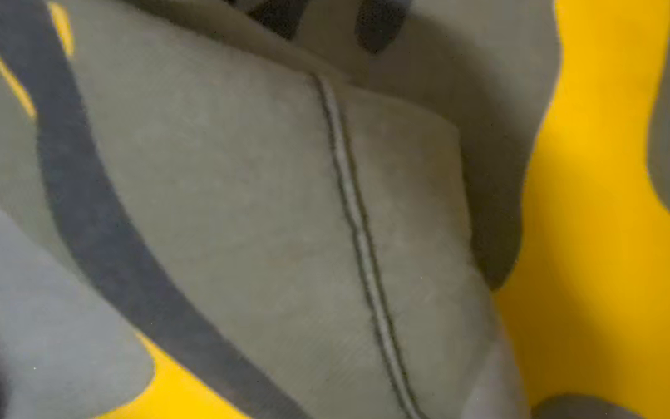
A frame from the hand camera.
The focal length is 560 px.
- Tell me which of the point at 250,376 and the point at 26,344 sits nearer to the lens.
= point at 250,376
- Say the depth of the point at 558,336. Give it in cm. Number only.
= 9.0
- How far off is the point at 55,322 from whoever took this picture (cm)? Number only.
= 11.5
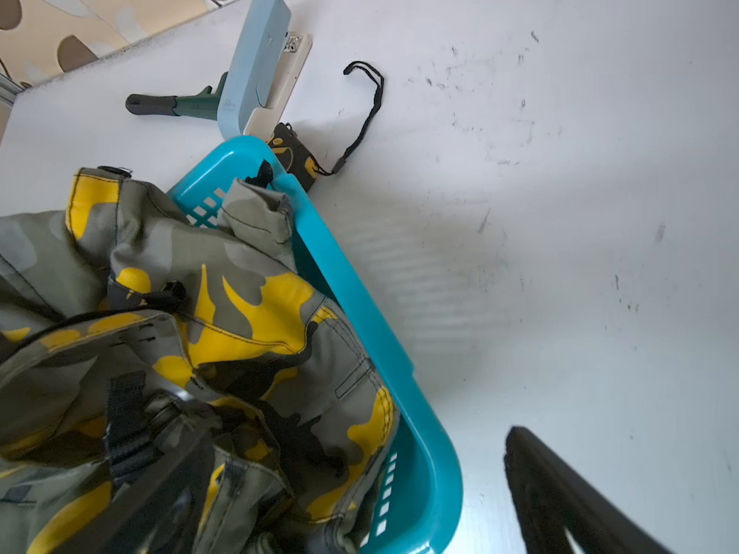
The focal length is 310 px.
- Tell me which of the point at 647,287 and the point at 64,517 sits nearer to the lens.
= point at 64,517
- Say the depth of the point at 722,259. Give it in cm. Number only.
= 21.3
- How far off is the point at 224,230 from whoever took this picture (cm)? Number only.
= 20.5
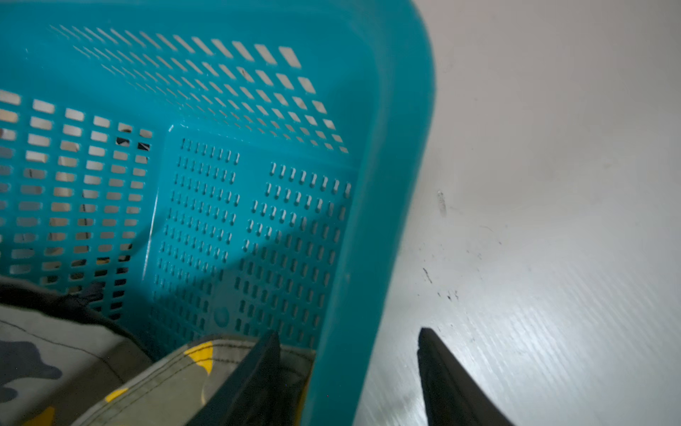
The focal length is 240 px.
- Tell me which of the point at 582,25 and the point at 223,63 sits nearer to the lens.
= point at 223,63
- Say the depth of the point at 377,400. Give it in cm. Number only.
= 15.7
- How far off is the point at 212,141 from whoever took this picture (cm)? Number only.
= 19.1
